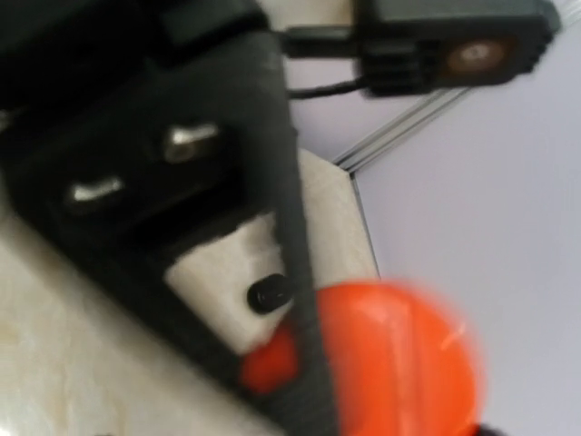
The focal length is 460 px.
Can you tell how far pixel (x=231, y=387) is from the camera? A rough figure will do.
Approximately 3 in.

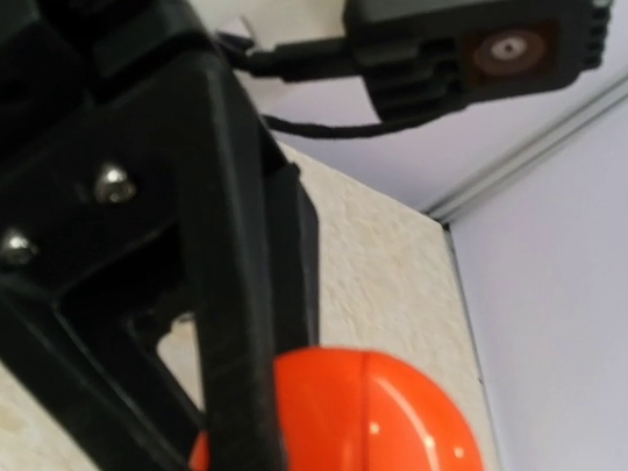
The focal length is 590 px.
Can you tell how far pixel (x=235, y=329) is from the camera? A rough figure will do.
Approximately 3 in.

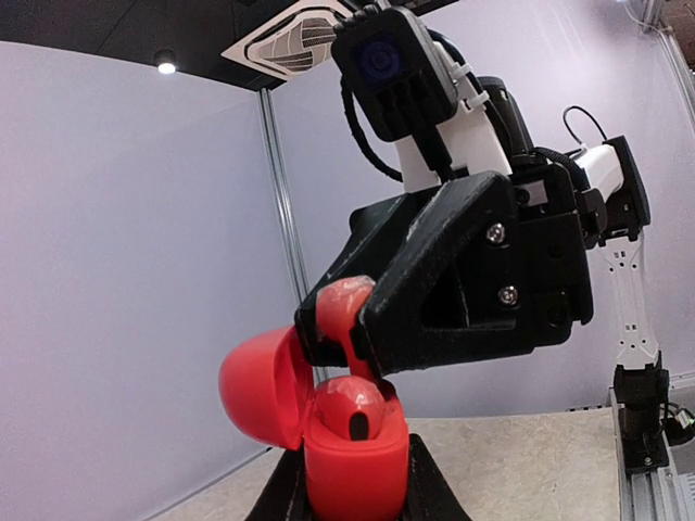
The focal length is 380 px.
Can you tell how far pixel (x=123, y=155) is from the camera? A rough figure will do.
Approximately 26 in.

